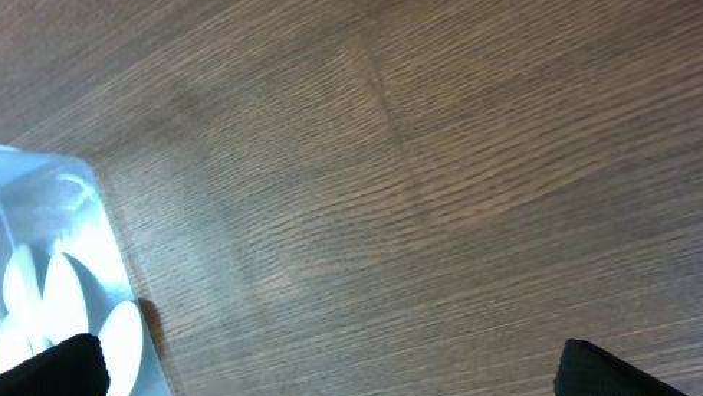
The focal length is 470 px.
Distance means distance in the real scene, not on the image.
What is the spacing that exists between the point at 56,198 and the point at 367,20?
0.206 metres

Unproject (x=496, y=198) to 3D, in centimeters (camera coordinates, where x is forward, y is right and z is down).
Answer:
(20.6, 6.3, 0.0)

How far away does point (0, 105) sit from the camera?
0.918 feet

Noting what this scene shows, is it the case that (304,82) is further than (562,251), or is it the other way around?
(304,82)

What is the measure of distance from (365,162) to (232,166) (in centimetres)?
7.1

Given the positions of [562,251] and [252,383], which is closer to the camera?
[562,251]

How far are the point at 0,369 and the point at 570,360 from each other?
334 millimetres

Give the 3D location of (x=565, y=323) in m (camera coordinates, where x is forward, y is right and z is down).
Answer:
(0.201, 0.090, 0.053)

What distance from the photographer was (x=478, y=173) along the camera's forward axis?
0.207m

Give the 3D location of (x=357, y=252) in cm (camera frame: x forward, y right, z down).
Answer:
(22.4, 0.3, 2.6)

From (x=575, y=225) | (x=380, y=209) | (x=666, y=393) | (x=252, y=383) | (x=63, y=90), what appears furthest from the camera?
(x=63, y=90)

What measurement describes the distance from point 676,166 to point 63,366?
0.212 metres

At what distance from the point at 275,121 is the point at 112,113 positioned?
10.1 centimetres

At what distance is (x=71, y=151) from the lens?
0.268 metres

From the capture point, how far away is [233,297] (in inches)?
9.56

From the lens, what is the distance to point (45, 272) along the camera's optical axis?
27.2cm

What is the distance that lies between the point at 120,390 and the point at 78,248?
8.5cm

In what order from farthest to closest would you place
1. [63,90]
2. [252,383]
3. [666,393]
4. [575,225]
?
[63,90]
[252,383]
[575,225]
[666,393]

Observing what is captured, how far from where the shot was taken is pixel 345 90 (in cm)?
22.1

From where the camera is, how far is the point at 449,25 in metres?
0.207

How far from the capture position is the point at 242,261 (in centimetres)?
24.0

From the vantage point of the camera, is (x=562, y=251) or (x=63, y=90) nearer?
(x=562, y=251)

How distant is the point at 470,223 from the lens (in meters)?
0.209
